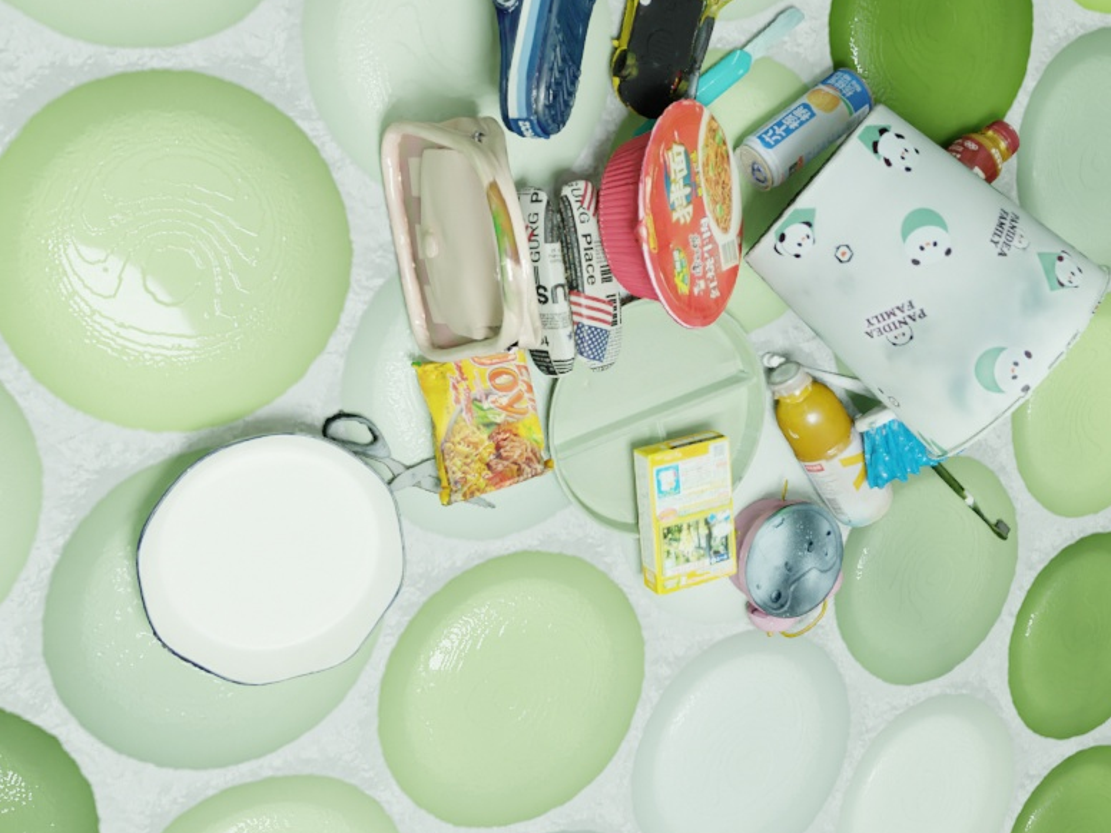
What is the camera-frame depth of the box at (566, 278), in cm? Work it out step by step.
Edge pixels: (578, 179), (589, 368)
Physical size parallel to the image plane ≈ 16.1 cm
Size in pixels = sqrt((589 - 578)^2 + (368 - 179)^2) = 189 px
Focal length ≈ 1310 px
Distance = focal length * physical size / size in pixels = 1310 * 16.1 / 189 = 111.6 cm
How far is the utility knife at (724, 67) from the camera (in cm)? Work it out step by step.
Edge pixels: (638, 134), (789, 6)
Physical size parallel to the image plane ≈ 17.8 cm
Size in pixels = sqrt((789 - 638)^2 + (134 - 6)^2) = 198 px
Distance = focal length * physical size / size in pixels = 1310 * 17.8 / 198 = 117.8 cm
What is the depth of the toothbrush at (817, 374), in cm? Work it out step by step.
Edge pixels: (769, 387), (870, 388)
Physical size parallel to the image plane ≈ 10.1 cm
Size in pixels = sqrt((870 - 769)^2 + (388 - 387)^2) = 101 px
Distance = focal length * physical size / size in pixels = 1310 * 10.1 / 101 = 131.0 cm
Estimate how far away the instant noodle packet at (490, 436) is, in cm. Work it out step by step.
Edge pixels: (470, 358), (497, 491)
Physical size parallel to the image plane ≈ 11.5 cm
Size in pixels = sqrt((497 - 470)^2 + (491 - 358)^2) = 136 px
Distance = focal length * physical size / size in pixels = 1310 * 11.5 / 136 = 110.8 cm
